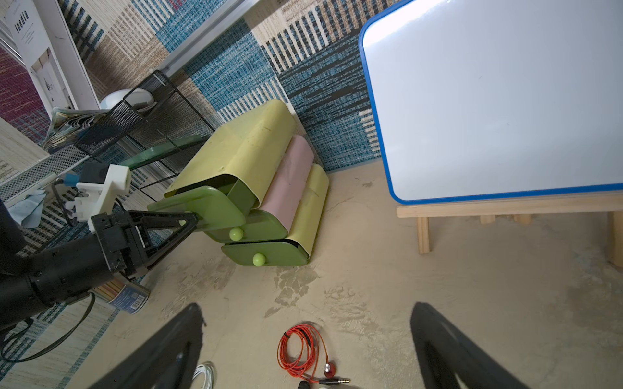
How far does the whiteboard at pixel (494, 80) sit to either side of the jaws in centimeters? Return JSON. Count right as positive.
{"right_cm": 17.6}
How far does the hand have to reach forward to get level with the whiteboard in centimeters? Return JSON.
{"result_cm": 17.0}
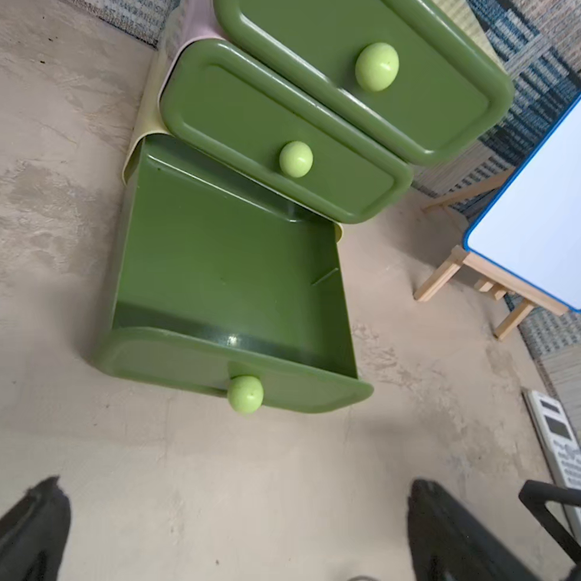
How far does the round light-green knob at pixel (376, 66) sit to either side of the jaws in centimeters? Return JSON. Positive means right.
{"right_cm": 7.4}
How far does the hand have to reach forward to get level with the round light-green knob at pixel (376, 66) in centimeters? Return JSON.
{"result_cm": 17.8}
